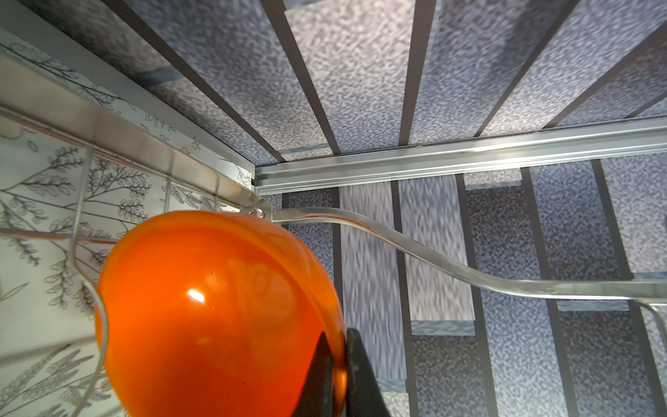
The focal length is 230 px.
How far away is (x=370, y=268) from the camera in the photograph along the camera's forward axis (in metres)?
0.34

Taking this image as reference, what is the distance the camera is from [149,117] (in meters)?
0.17

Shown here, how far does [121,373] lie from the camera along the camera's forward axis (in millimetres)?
99

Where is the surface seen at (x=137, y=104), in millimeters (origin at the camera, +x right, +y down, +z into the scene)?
(-148, -73, 172)

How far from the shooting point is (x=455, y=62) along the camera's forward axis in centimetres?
19.3

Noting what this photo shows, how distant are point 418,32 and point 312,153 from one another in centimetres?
20.0

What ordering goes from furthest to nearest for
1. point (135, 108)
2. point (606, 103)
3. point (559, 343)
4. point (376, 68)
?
point (559, 343) → point (606, 103) → point (376, 68) → point (135, 108)

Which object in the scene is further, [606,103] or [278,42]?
[606,103]

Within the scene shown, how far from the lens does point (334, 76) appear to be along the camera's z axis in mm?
200

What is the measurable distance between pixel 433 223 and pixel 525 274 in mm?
126

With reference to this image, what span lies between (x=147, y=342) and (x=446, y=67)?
0.868 feet

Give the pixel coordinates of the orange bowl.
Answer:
[217,307]

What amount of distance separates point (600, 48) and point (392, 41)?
170 mm

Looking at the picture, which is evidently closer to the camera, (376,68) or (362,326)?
(376,68)

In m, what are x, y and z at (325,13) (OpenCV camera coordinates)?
(-0.007, -0.117, 0.149)

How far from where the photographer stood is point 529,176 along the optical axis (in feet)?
1.05

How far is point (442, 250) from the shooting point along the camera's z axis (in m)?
0.33

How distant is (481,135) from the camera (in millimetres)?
307
